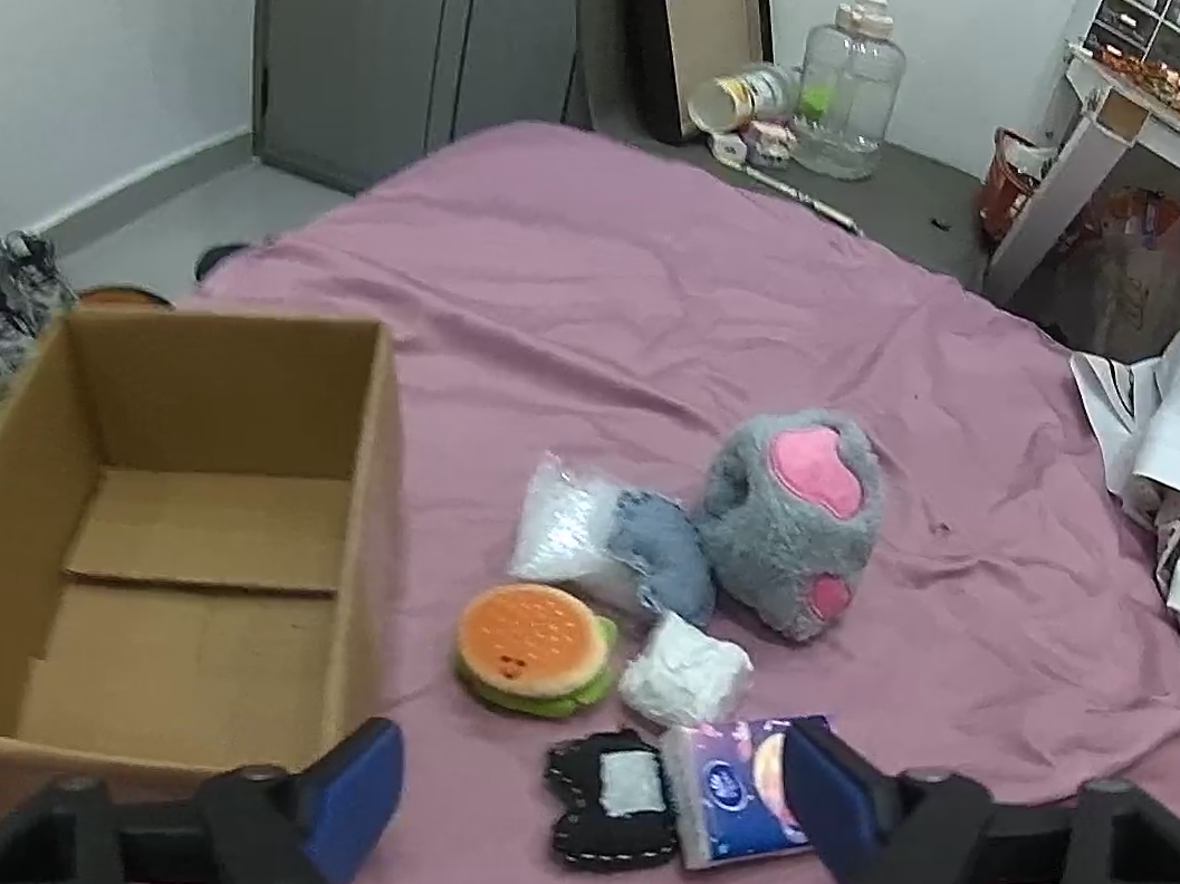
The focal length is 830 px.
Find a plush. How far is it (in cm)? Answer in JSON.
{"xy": [787, 519], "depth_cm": 32.8}
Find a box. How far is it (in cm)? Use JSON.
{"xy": [149, 599], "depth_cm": 32.0}
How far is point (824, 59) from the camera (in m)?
0.811
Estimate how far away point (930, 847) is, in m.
0.079
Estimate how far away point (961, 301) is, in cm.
60.1
